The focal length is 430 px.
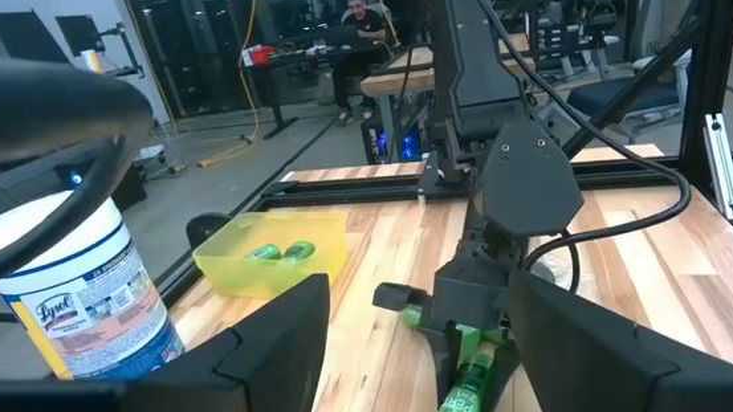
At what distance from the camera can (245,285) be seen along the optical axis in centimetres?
57.8

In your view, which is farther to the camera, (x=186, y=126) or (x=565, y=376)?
(x=186, y=126)

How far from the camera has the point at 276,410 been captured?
0.068 metres

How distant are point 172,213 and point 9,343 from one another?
136.9 centimetres

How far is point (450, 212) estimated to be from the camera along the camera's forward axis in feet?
2.314

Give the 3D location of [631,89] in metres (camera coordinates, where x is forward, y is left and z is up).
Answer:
(0.602, -0.383, 0.168)

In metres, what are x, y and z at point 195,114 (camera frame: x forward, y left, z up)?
(5.255, 2.054, 1.099)

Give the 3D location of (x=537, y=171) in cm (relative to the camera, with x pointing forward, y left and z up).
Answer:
(27.7, -11.2, 2.2)

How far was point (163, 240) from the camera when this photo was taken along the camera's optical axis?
288.7 centimetres

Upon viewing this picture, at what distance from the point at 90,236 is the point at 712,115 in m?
0.773

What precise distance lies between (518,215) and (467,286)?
0.063 metres

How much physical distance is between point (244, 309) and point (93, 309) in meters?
0.207

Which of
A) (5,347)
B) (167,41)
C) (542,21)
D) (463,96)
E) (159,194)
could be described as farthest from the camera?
(167,41)

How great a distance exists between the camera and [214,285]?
23.58 inches

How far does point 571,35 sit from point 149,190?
11.839 feet

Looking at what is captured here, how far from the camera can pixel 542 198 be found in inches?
10.71

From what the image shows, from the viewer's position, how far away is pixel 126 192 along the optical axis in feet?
11.769

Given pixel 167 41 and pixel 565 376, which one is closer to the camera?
pixel 565 376

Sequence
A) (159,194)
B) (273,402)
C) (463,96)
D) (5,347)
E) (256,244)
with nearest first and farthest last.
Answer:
1. (273,402)
2. (463,96)
3. (256,244)
4. (5,347)
5. (159,194)

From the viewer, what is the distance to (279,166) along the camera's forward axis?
3.825 meters

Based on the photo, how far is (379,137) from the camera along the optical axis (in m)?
2.698

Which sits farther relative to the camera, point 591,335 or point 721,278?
point 721,278

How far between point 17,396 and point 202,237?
0.772 m
